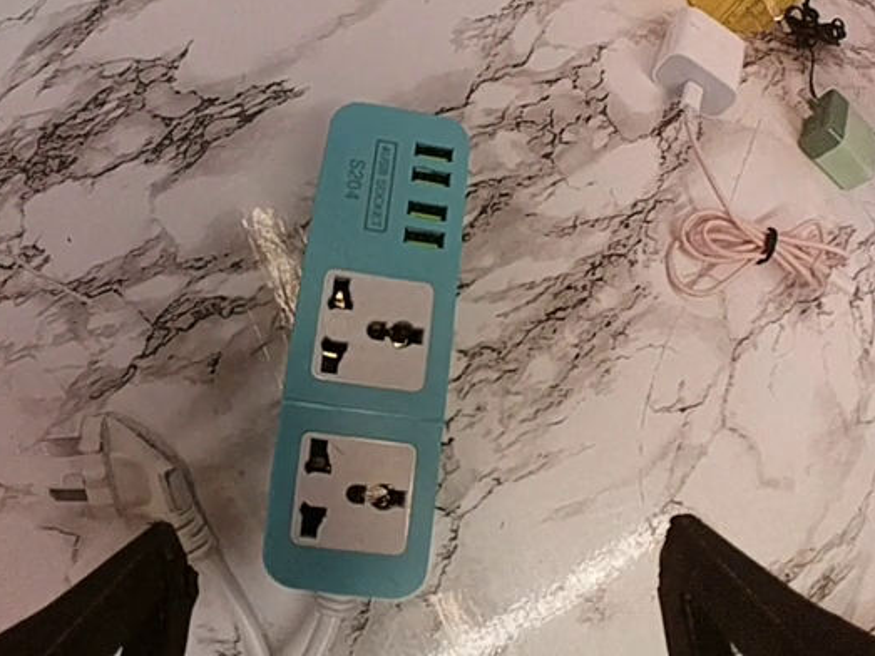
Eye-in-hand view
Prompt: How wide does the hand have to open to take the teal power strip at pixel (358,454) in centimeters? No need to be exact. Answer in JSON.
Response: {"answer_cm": 5}

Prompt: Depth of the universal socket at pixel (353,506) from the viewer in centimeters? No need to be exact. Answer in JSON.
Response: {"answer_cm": 15}

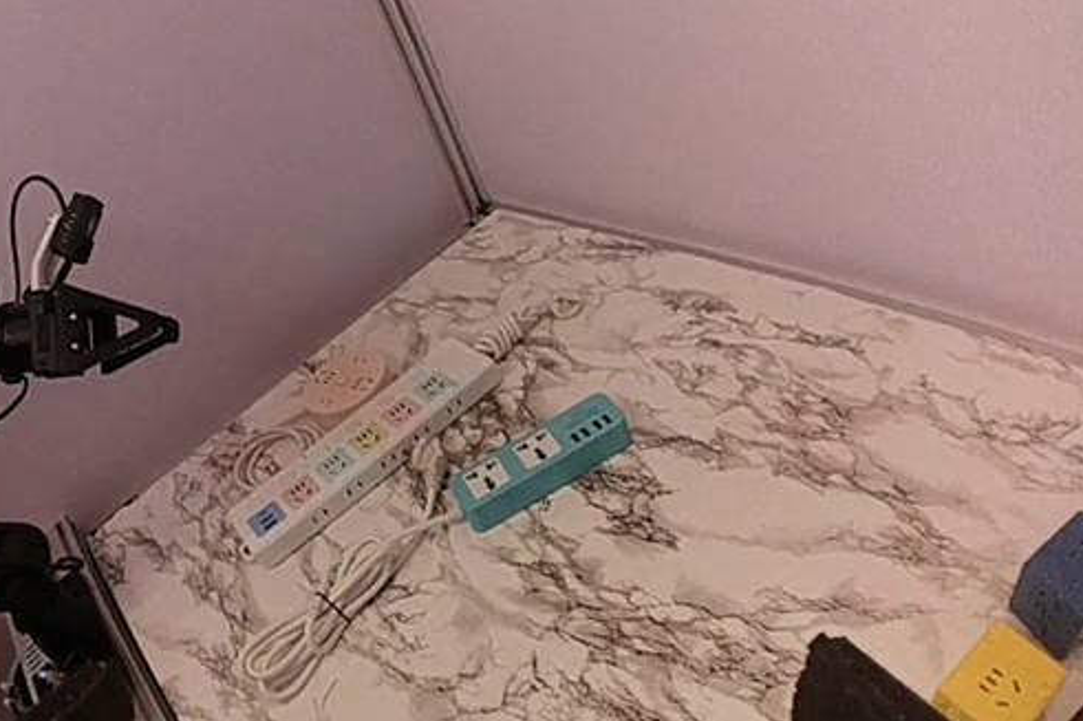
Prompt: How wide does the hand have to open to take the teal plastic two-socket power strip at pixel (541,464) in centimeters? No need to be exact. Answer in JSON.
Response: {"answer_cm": 5}

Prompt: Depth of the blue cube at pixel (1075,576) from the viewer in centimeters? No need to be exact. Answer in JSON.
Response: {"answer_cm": 33}

